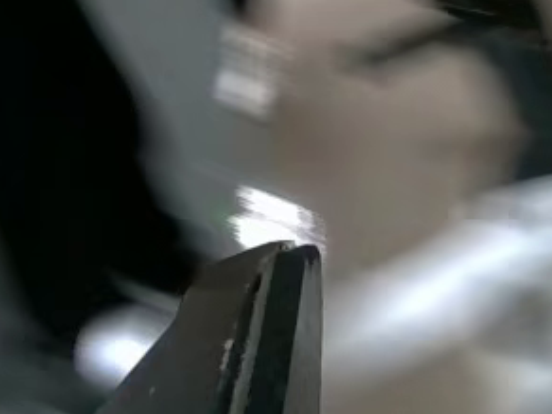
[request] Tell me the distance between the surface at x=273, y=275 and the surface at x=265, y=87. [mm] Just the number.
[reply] 303
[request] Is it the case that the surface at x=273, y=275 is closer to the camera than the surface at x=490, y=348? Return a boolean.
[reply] True
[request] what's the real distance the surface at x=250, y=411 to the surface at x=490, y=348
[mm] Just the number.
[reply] 172
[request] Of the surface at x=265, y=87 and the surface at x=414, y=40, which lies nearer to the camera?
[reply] surface at x=414, y=40
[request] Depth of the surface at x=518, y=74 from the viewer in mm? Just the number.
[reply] 251
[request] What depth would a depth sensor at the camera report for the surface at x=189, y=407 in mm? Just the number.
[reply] 64
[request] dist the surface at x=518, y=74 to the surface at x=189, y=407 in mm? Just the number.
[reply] 219
